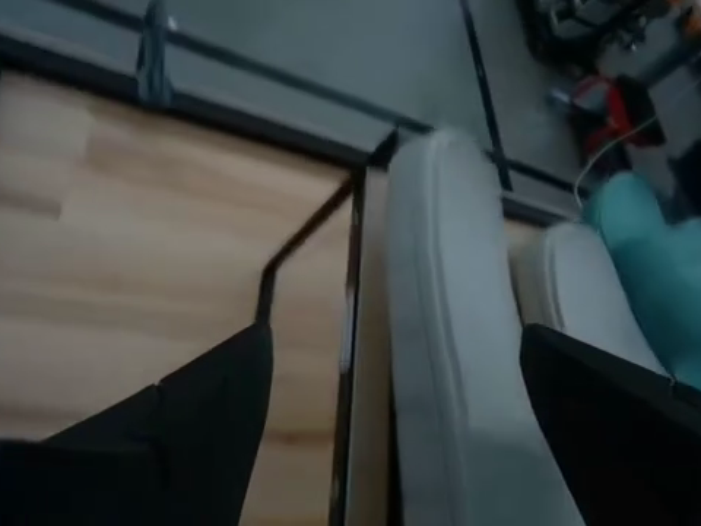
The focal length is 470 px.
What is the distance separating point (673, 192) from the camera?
8.577 feet

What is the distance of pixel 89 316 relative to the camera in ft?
0.98

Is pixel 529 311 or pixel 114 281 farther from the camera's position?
pixel 114 281

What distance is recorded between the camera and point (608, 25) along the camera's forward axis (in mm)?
2781

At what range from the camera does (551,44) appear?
9.407ft

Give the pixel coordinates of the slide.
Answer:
(453, 336)

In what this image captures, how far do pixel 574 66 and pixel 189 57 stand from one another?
8.340ft

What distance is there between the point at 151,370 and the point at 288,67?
1699mm

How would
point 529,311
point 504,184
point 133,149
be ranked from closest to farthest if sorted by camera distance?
point 529,311 < point 133,149 < point 504,184

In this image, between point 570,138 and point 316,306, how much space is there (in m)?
2.75

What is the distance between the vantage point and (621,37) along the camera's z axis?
9.464ft

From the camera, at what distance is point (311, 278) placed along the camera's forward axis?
0.39 m

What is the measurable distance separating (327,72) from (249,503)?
183.8 cm

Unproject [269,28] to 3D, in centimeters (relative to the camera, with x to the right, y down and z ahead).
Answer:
(-31.4, -90.6, 183.1)

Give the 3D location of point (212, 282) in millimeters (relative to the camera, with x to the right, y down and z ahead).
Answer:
(-102, 15, 350)

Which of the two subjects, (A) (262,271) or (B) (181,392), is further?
(A) (262,271)

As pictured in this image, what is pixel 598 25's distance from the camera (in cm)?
277.2

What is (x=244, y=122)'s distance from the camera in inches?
16.24
